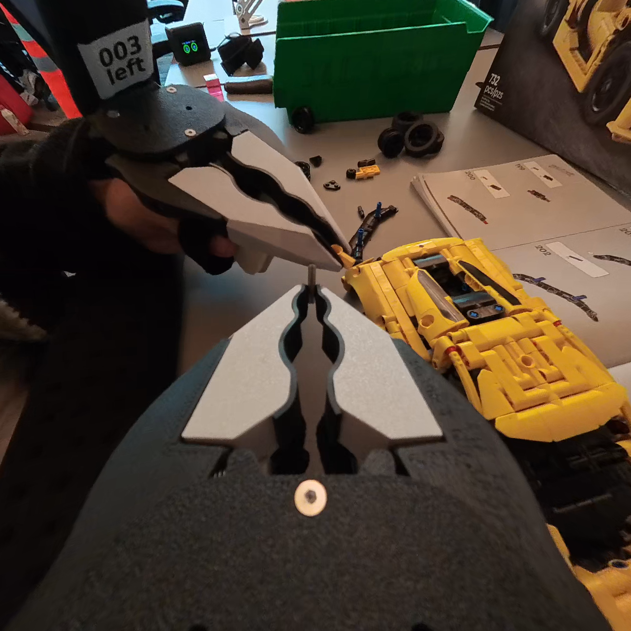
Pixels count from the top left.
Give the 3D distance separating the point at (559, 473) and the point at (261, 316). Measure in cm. 16.5
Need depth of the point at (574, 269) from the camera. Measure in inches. 9.3
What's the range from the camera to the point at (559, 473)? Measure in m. 0.132
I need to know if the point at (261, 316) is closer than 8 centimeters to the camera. nope
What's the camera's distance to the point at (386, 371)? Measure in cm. 8.2
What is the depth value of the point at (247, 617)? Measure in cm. 3.7
